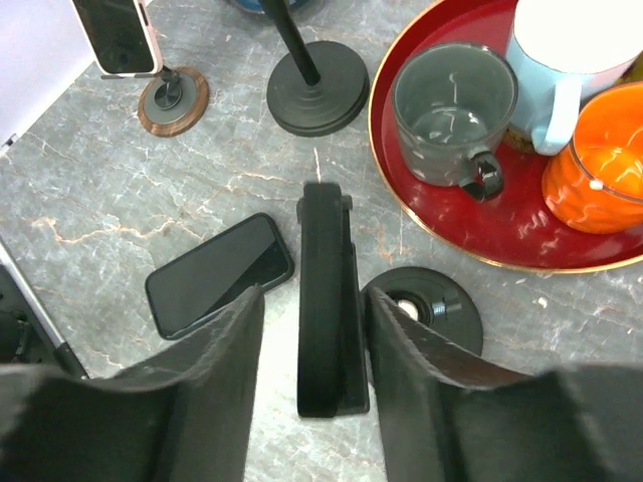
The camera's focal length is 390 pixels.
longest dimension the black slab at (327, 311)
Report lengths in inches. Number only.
2.7
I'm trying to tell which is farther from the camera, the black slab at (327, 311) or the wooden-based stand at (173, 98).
wooden-based stand
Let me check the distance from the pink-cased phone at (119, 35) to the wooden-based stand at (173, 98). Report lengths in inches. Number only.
3.5
